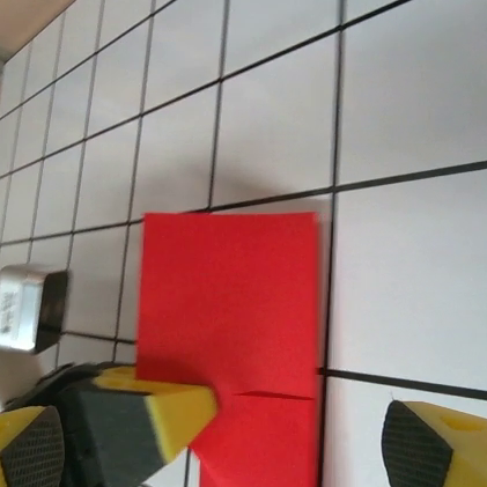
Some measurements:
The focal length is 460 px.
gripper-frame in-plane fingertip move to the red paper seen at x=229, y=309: 0.007 m right, 0.060 m down
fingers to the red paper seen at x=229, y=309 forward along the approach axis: 0.139 m
